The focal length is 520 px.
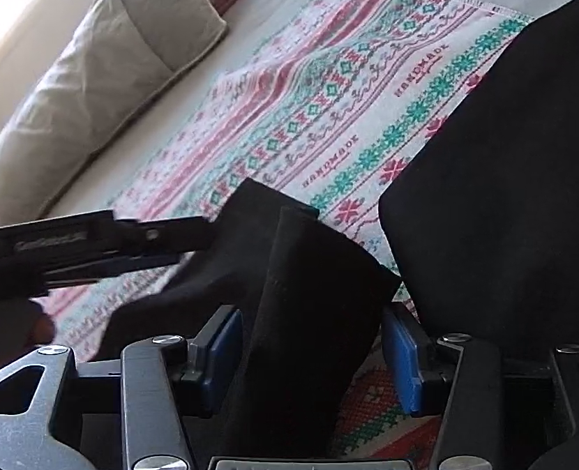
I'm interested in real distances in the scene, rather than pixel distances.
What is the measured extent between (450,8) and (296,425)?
257 mm

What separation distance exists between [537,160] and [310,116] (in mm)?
193

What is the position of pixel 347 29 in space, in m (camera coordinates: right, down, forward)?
(0.043, -0.155, 0.366)

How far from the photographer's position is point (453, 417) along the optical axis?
0.228 ft

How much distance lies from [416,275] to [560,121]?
0.068 metres

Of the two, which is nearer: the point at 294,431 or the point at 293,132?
the point at 294,431

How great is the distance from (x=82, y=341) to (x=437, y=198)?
11.77 inches

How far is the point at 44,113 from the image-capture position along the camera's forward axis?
0.747 meters

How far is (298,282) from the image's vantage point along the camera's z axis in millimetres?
149

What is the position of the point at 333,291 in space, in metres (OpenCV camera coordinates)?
(0.013, 0.017, 0.151)

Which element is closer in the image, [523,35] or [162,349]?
[162,349]

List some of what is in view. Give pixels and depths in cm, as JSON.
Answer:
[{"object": "grey pillow", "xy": [91, 72], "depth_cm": 70.3}]

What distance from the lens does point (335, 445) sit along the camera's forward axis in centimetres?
14.4

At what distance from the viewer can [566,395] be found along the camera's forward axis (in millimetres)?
71

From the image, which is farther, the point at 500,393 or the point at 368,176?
the point at 368,176

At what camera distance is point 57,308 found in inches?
17.86

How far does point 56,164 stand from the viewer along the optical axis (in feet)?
2.450

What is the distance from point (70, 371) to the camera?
0.087 m
